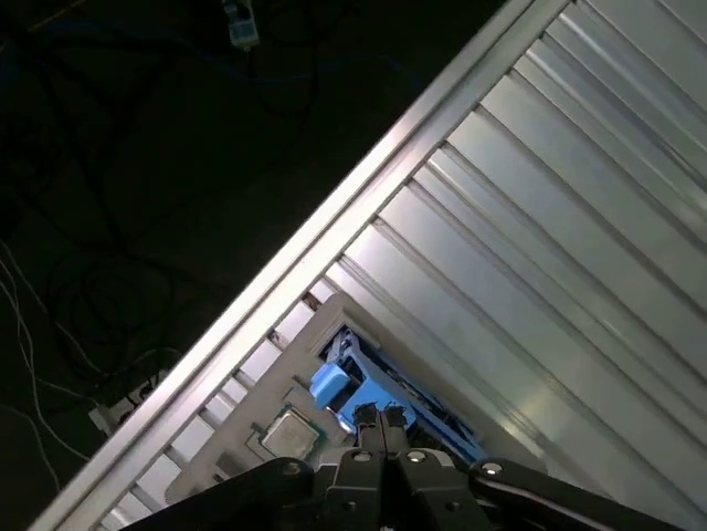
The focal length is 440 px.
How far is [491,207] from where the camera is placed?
0.342 metres

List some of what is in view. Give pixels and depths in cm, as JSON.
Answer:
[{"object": "grey tray", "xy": [289, 345], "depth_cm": 33.3}, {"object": "table", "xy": [530, 221], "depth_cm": 34.2}, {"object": "disk", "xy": [335, 387], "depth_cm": 17.5}]

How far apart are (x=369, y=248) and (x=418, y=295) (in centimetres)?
5.3

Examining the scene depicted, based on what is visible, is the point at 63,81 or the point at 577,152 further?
the point at 63,81

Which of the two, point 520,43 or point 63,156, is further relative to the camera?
point 63,156

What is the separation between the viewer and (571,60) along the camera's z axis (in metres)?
0.344

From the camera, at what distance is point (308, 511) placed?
0.103m

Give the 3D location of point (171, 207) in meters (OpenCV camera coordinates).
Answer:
(-0.479, -0.167, 1.149)

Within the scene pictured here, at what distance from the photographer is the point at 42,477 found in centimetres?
115.4

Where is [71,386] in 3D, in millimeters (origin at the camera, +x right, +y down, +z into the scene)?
(-751, 308, 1152)

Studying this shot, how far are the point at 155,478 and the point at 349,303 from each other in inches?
7.94

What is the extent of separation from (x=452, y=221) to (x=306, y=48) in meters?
1.012

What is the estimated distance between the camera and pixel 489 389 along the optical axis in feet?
1.115

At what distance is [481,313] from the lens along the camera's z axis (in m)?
0.341

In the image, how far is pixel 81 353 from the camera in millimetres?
1151

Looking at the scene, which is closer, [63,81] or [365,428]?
[365,428]

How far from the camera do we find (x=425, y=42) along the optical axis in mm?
1178

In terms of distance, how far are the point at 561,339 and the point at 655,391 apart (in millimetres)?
86
